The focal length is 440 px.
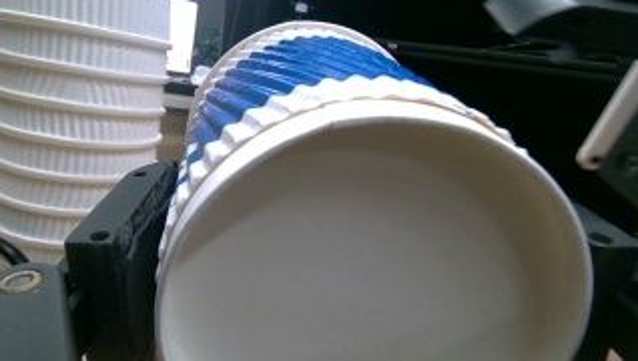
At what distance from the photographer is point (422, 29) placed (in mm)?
1301

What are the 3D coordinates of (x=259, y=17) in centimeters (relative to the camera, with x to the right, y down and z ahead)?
(-21.7, -59.2, 157.1)

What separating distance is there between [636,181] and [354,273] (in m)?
0.143

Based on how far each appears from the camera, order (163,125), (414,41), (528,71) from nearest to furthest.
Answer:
(528,71) → (414,41) → (163,125)

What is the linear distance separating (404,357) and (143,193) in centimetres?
5.8

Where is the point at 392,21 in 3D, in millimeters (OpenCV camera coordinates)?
(219, -484, 1350)

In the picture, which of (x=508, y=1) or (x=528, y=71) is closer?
(x=508, y=1)

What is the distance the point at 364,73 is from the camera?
0.075 meters

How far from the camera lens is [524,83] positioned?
1.143 metres

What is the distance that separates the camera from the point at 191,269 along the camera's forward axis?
0.070m

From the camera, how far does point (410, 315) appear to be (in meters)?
0.076

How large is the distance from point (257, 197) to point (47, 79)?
150 mm

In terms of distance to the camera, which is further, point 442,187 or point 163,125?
point 163,125

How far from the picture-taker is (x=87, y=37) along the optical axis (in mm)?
169

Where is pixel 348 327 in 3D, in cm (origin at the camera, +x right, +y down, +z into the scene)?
(0.5, 2.6, 7.6)

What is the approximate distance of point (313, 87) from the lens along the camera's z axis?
71 mm

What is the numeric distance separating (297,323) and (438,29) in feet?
4.362

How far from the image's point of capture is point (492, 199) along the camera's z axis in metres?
0.072

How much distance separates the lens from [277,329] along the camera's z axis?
2.93 inches

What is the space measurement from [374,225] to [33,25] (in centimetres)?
16.9

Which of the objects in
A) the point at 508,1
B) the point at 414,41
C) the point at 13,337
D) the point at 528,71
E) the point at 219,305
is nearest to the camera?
the point at 13,337

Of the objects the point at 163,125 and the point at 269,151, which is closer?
the point at 269,151
